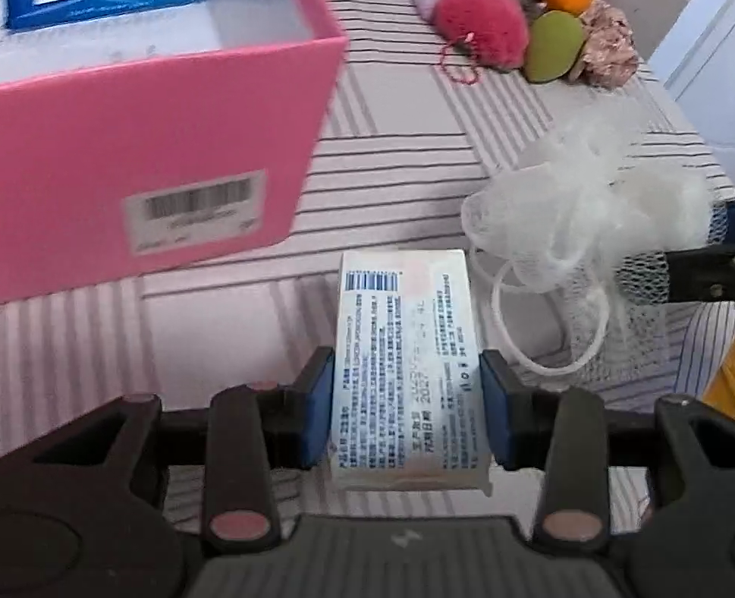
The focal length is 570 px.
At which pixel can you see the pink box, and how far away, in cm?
(49, 203), 15.6 cm

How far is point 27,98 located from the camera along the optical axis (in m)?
0.117

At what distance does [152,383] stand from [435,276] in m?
0.112

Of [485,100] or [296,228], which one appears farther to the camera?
[485,100]

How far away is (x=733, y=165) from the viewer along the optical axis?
1.227m

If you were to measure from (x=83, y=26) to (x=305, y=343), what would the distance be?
225mm

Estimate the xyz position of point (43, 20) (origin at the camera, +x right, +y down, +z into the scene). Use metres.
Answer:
(-0.189, -0.151, 0.256)

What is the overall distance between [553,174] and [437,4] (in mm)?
222

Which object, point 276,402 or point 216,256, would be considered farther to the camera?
point 216,256

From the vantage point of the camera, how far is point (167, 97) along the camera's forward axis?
5.48 inches

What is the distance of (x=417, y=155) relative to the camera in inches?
11.42

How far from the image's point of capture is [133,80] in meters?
0.128

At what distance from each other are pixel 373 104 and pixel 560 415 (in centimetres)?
24.4

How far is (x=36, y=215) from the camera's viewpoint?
15.8 centimetres

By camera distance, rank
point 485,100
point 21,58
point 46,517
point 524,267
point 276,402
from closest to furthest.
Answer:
point 46,517
point 276,402
point 524,267
point 21,58
point 485,100

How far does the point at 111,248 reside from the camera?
0.191 metres

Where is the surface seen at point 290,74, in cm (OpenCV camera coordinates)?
(-2.3, -6.3, 15.2)

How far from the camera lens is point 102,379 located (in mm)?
195
